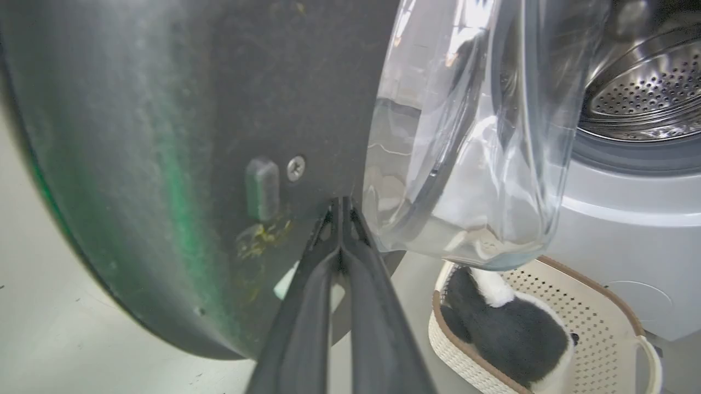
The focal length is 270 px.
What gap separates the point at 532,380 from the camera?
0.388m

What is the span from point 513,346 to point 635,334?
0.180 m

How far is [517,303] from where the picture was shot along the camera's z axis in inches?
17.42

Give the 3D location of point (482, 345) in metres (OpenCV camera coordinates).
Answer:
(0.230, 0.263, 0.445)

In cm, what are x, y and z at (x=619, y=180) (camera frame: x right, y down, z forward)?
(42.6, -1.6, 39.5)

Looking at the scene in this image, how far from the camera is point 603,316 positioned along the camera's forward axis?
42.4cm

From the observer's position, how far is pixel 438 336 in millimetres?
418

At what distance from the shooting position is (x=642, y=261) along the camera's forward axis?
42.0 centimetres

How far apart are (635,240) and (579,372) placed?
241mm

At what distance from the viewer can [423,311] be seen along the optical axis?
1.698 ft

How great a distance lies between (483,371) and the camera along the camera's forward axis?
1.169 feet

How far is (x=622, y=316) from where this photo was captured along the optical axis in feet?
1.302

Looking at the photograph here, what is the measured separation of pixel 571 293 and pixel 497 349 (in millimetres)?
180

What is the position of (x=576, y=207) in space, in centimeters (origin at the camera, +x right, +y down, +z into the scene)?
(39.5, 2.8, 44.4)

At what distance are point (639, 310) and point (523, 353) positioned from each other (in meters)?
0.293

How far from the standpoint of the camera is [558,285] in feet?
1.546

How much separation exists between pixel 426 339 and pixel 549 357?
190mm

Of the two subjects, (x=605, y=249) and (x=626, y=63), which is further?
(x=626, y=63)

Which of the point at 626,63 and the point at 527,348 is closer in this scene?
the point at 527,348

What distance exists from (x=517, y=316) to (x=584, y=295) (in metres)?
0.138
